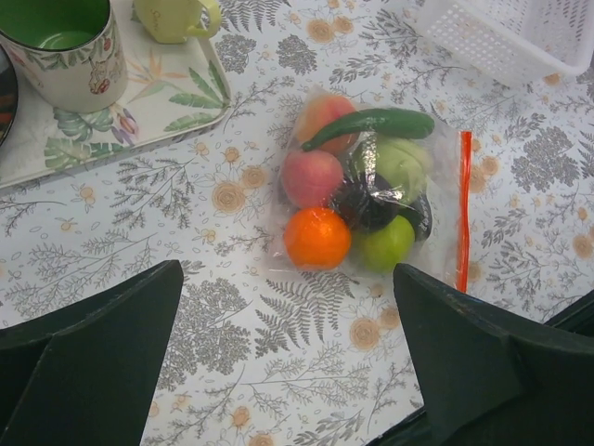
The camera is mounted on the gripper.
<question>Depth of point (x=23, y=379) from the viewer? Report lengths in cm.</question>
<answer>It's roughly 6.2 centimeters from the lens.</answer>
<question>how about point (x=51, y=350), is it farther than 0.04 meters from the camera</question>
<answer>Yes</answer>
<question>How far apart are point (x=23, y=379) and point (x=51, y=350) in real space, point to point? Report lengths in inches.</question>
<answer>Best guess: 0.3 inches.</answer>
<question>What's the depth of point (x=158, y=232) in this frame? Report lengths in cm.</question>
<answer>That's 41.4 centimeters.</answer>
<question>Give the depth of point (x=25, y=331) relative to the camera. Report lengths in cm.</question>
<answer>I'd say 7.6 centimeters.</answer>
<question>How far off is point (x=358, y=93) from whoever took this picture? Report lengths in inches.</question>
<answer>20.5 inches.</answer>
